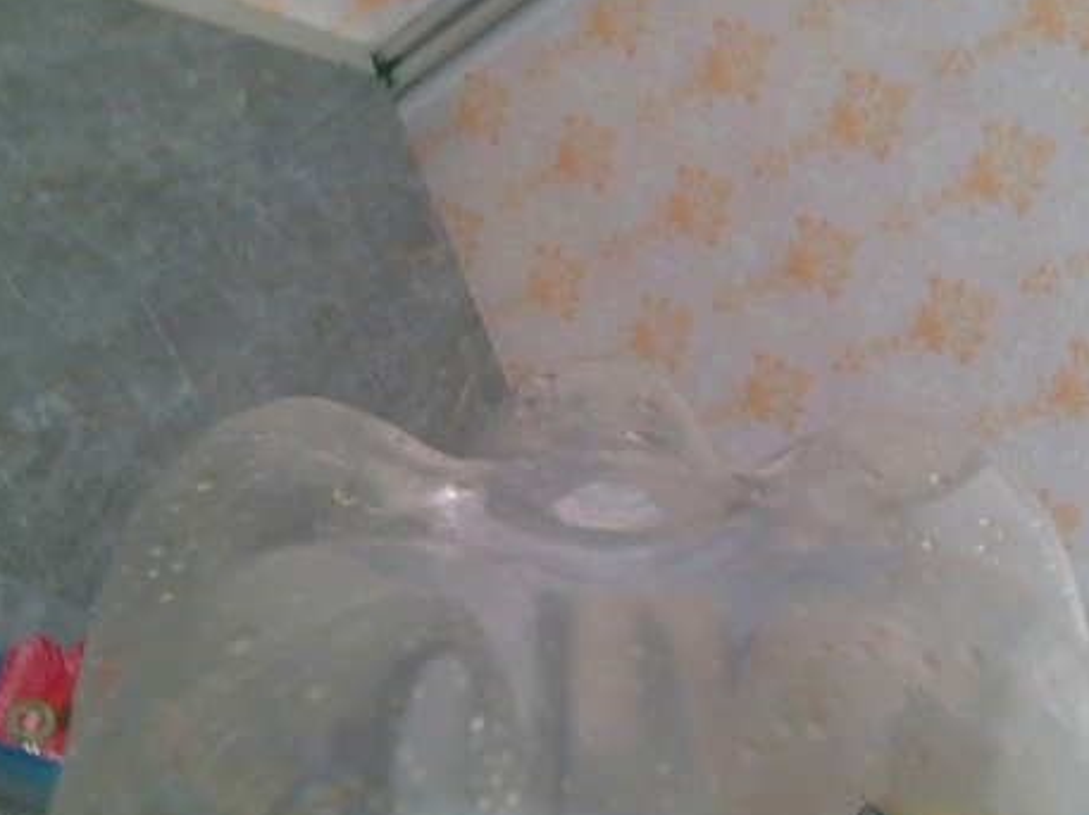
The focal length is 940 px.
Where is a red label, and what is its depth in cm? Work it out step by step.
Position in the image: (34, 692)
Opposite edges: (21, 748), (43, 638)
Size in pixels = √((43 - 21)² + (748 - 638)²) = 112 px
True size ≈ 3.3 cm
Depth = focal length × true size / size in pixels = 940 × 3.3 / 112 = 27.7 cm
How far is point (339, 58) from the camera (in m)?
0.64
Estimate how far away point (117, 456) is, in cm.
38.8
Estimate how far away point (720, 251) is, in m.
0.65
